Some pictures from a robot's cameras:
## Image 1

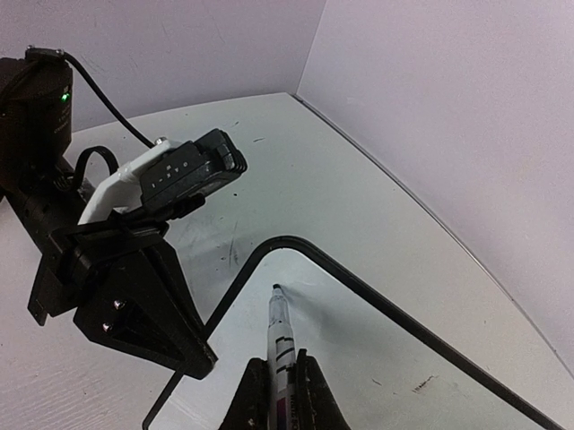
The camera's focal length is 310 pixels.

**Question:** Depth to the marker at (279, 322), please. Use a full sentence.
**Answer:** The z-distance from the camera to the marker at (279, 322) is 112 millimetres.

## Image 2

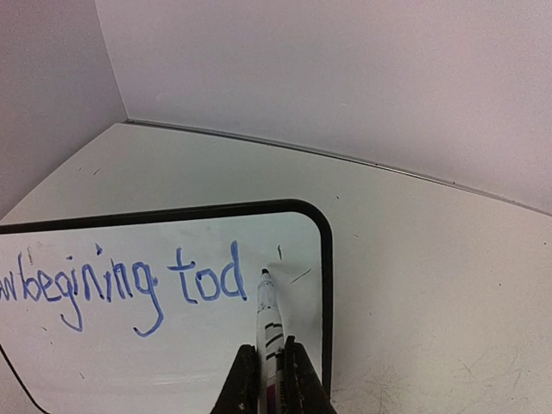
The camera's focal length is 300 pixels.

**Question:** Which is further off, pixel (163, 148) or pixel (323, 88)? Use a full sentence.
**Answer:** When pixel (163, 148) and pixel (323, 88) are compared by camera distance, the farther is pixel (163, 148).

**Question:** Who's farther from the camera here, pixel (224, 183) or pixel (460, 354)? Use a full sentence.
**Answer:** Between pixel (224, 183) and pixel (460, 354), the object deeper in the scene is pixel (224, 183).

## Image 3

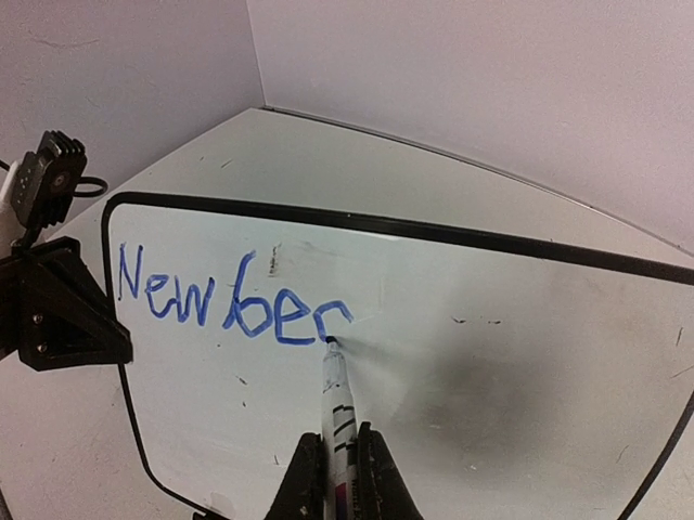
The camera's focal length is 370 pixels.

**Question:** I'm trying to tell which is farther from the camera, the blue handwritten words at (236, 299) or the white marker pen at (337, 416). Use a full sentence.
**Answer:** Between the blue handwritten words at (236, 299) and the white marker pen at (337, 416), the object deeper in the scene is the blue handwritten words.

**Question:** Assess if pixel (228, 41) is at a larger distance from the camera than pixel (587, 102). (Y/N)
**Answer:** Y.

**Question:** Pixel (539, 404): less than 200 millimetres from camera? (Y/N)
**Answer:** Y.

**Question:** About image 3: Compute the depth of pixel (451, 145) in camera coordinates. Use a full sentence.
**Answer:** The camera sees pixel (451, 145) at a depth of 576 millimetres.

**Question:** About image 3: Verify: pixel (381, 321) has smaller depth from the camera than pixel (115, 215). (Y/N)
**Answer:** Y.

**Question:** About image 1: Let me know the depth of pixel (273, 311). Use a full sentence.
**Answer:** Pixel (273, 311) sits 126 millimetres from the camera.

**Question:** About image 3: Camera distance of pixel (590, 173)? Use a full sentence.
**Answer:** Along the camera's viewing axis, pixel (590, 173) is 445 millimetres out.

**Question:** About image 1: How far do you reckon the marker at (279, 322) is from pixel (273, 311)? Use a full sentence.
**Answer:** The real-world distance between the marker at (279, 322) and pixel (273, 311) is approximately 14 millimetres.

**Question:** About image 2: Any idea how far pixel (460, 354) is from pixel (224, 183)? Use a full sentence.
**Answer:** From pixel (460, 354) to pixel (224, 183) it is 423 millimetres.

